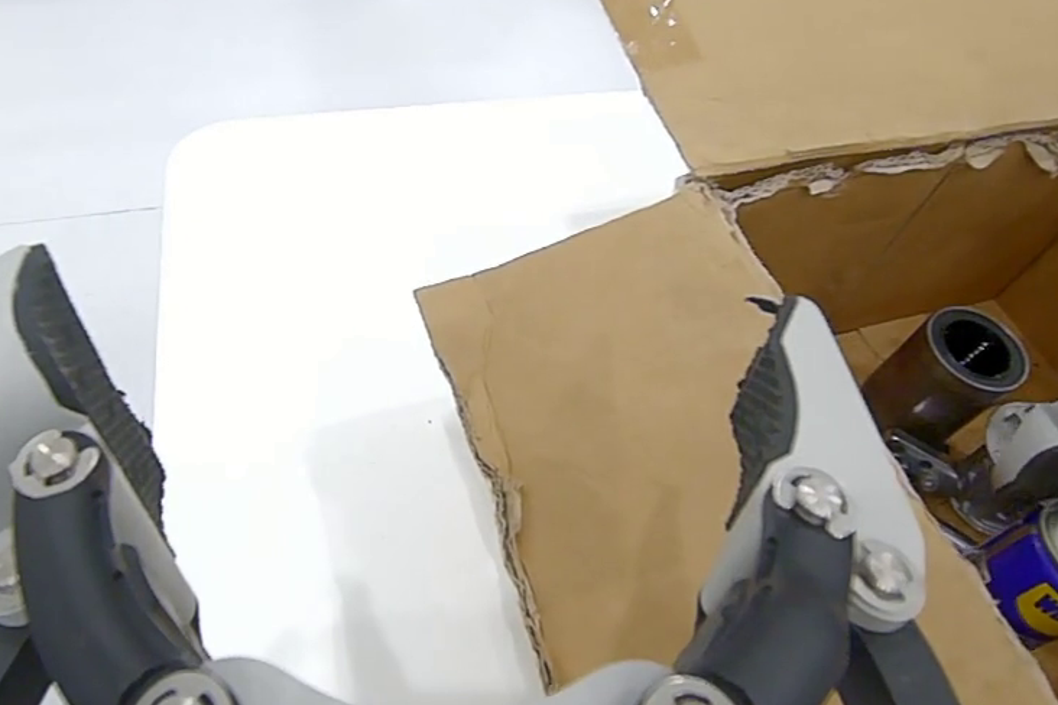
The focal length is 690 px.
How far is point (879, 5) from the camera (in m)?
0.337
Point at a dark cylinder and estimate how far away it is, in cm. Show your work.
Location: (960, 360)
Edges: (910, 337), (975, 415)
Size in the image = √((975 - 910)² + (415 - 337)²) = 102 px
Physical size ≈ 4.7 cm
Depth = focal length · physical size / size in the image = 690 · 4.7 / 102 = 31.8 cm
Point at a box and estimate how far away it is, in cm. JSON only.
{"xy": [902, 132], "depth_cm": 29.7}
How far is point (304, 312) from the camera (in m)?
0.416
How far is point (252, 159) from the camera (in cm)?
49.7
